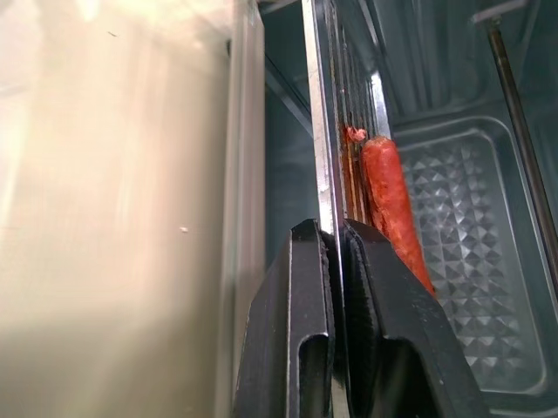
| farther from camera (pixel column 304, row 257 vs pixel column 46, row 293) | Pixel column 46, row 293 |
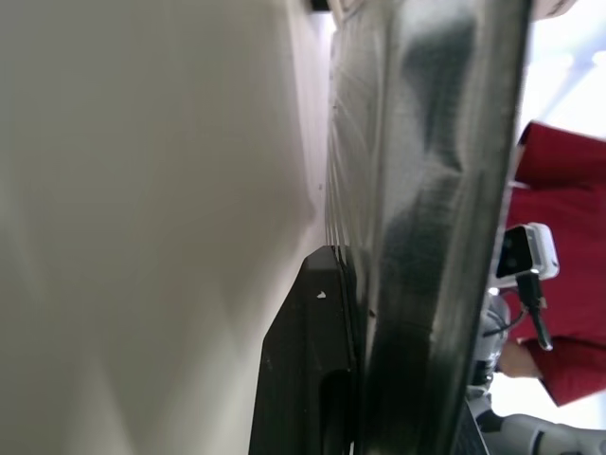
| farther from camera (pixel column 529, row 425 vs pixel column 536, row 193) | Pixel column 536, row 193 |
